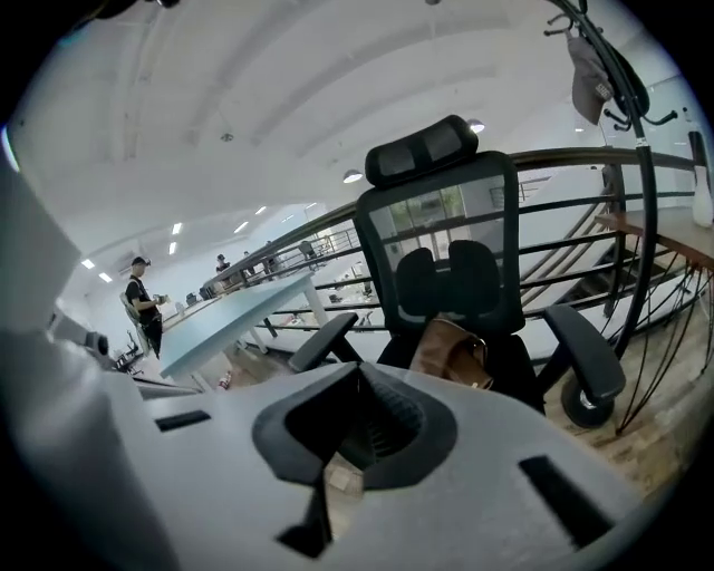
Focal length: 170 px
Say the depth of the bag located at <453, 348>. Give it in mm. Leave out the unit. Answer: 393
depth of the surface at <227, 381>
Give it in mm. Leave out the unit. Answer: 1288
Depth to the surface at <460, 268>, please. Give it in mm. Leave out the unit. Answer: 445
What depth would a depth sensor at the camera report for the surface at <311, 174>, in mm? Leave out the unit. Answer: 4212
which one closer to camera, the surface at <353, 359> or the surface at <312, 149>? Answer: surface at <353, 359>
